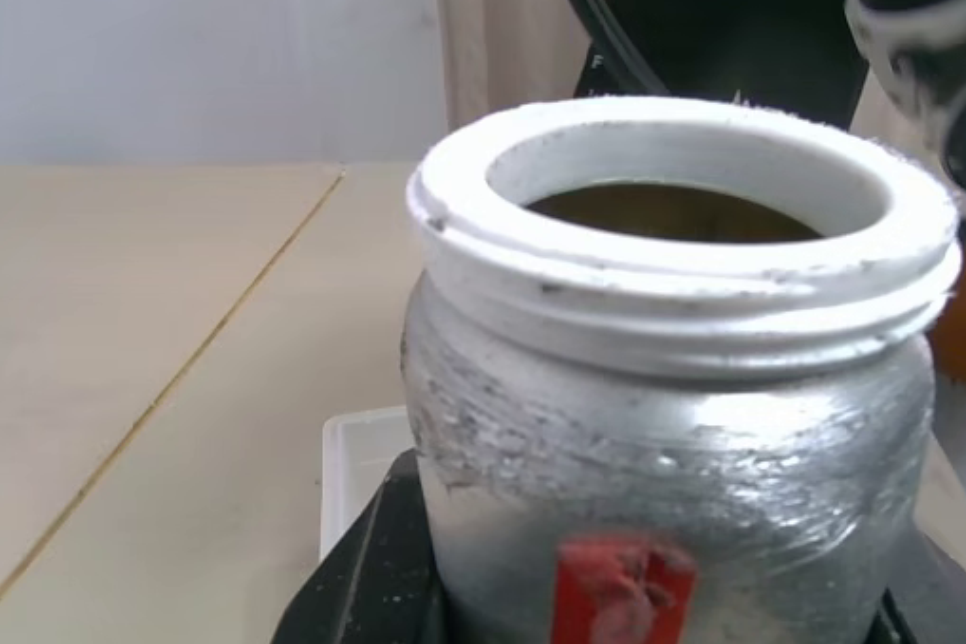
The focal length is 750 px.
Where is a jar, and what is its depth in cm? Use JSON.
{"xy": [670, 384], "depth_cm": 5.2}
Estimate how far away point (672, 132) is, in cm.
6.6
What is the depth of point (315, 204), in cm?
60.1
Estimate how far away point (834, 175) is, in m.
0.063
